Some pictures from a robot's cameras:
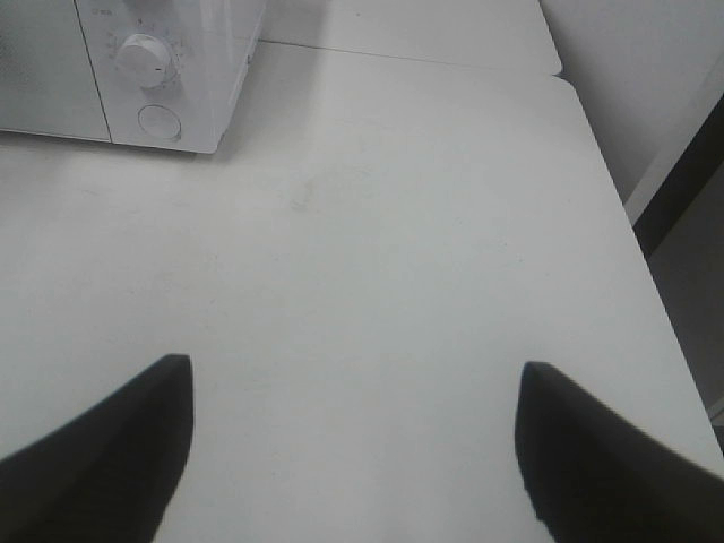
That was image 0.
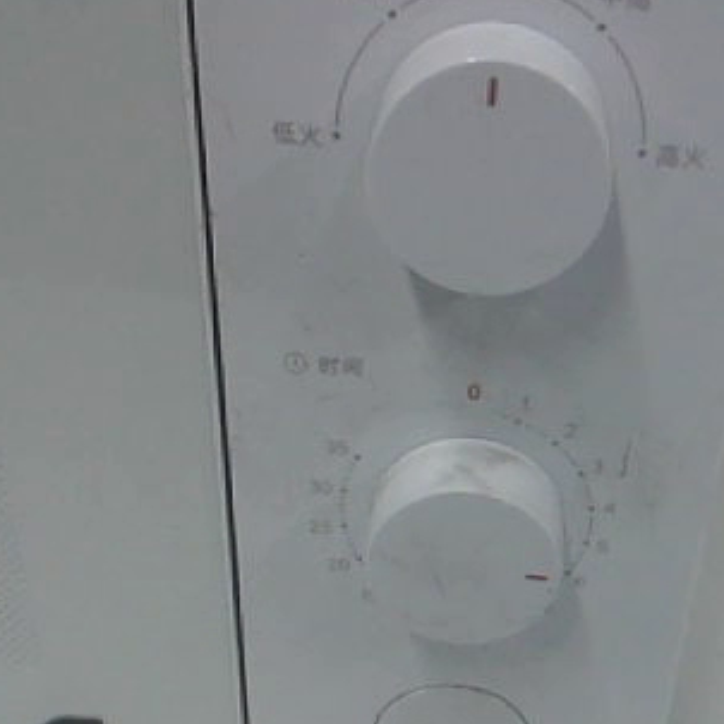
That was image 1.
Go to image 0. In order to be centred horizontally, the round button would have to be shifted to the right.
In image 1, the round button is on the right.
